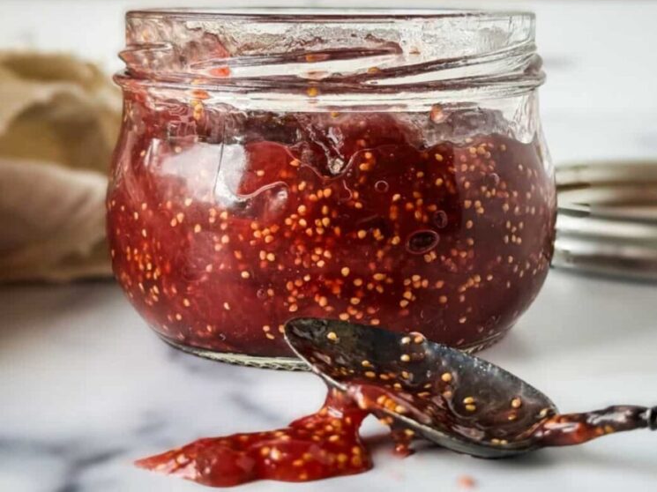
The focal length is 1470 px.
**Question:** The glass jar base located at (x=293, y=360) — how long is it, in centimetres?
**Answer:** around 6.6 centimetres

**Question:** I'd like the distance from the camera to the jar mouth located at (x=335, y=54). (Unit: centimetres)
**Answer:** The jar mouth located at (x=335, y=54) sits about 27.0 centimetres away.

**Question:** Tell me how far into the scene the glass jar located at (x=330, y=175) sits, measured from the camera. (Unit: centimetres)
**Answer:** About 27.1 centimetres from the camera.

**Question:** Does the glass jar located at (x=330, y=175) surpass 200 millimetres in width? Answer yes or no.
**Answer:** No

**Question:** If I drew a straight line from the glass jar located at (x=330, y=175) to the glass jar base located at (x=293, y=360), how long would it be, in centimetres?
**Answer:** The distance is about 3.8 centimetres.

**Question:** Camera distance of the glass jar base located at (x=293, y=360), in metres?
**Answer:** Around 0.283 metres.

